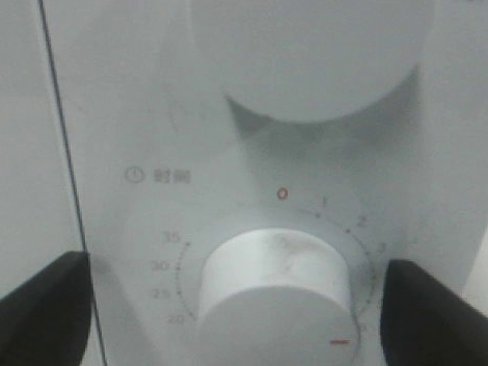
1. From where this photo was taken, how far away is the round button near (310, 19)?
7.6 cm.
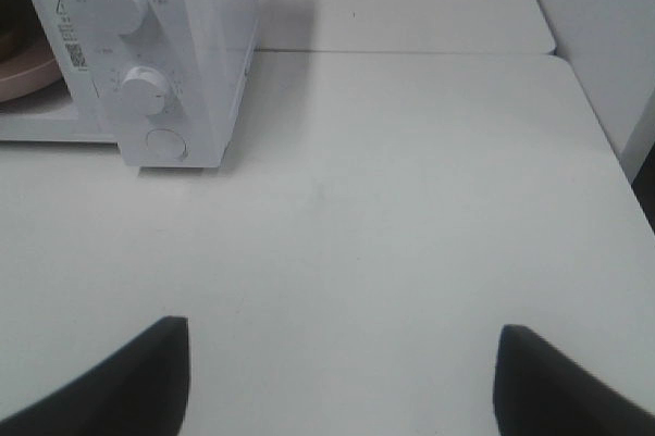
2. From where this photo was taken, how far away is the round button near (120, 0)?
39.1 cm.
